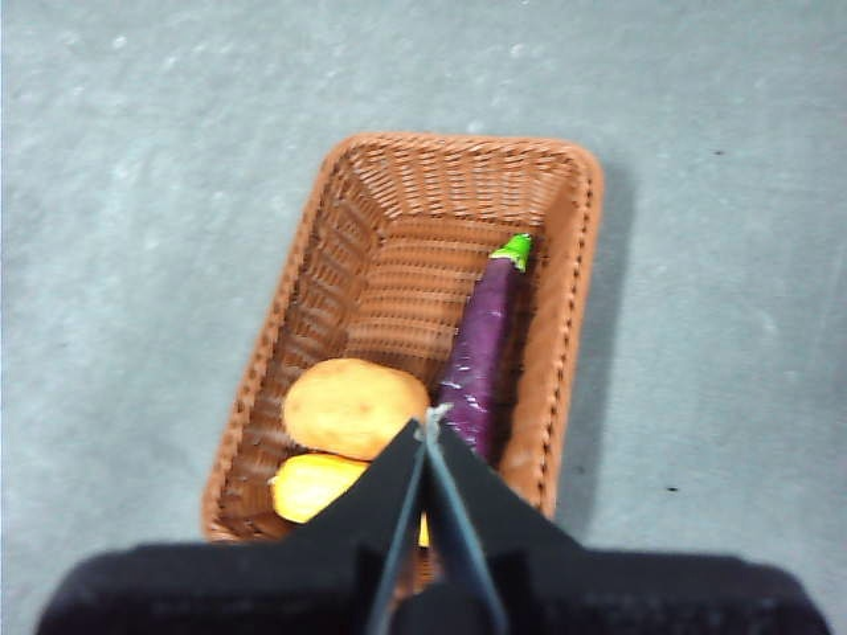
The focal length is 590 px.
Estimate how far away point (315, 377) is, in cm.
34.8
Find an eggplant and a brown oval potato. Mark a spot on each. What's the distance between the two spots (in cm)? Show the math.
Eggplant: at (469, 382), depth ≈ 34.5 cm
Brown oval potato: at (348, 406), depth ≈ 33.4 cm
Offset in the image plane ≈ 6.9 cm
Depth offset = 34.5 − 33.4 = 1.1 cm
Total distance = √(offset in the image plane² + depth offset²) = √(6.9² + 1.1²) = 7.0 cm
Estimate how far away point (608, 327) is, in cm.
39.7
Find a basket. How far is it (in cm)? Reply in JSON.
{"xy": [406, 214], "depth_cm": 45.0}
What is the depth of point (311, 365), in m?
0.398
